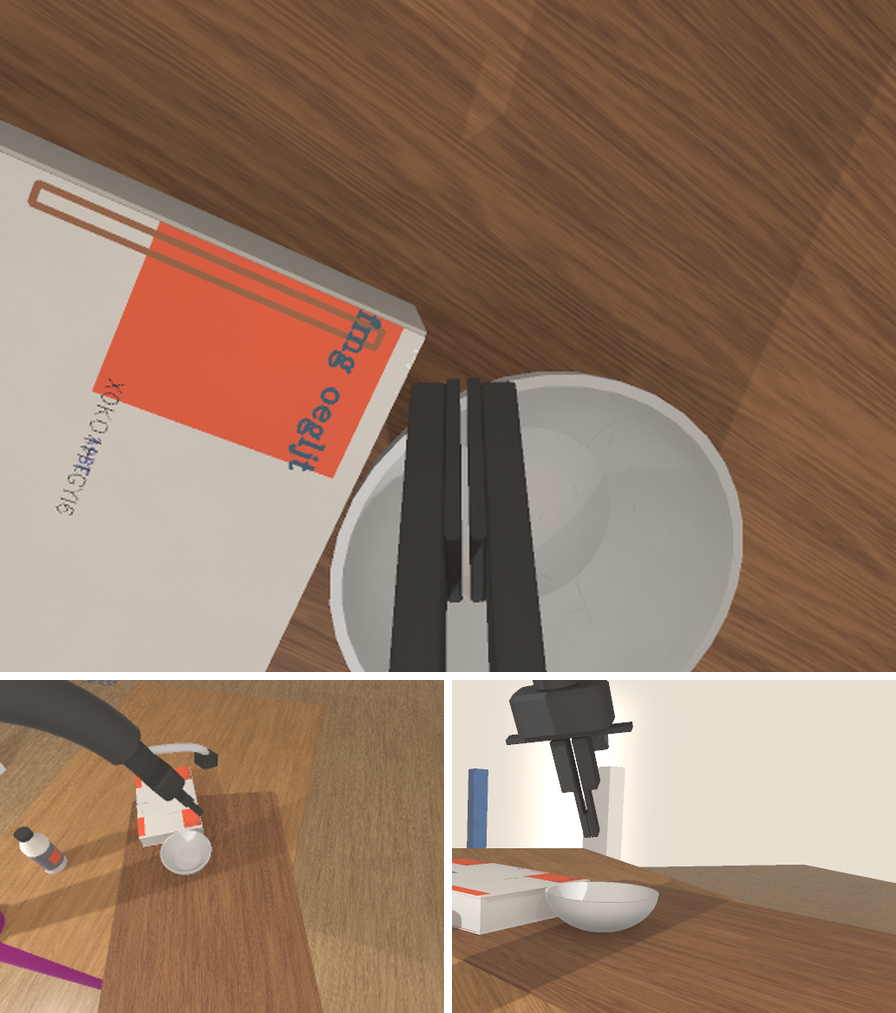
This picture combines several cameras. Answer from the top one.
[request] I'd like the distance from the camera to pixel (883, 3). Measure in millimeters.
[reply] 184mm
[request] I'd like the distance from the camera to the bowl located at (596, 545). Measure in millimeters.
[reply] 209mm
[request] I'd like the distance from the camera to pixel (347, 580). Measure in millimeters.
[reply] 171mm
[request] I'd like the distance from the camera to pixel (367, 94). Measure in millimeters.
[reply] 172mm
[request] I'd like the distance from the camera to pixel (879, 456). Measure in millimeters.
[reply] 221mm
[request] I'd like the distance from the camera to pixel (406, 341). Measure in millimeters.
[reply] 153mm
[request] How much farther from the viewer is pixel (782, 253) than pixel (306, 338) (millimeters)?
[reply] 49mm
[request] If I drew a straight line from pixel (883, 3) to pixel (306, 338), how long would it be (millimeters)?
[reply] 187mm
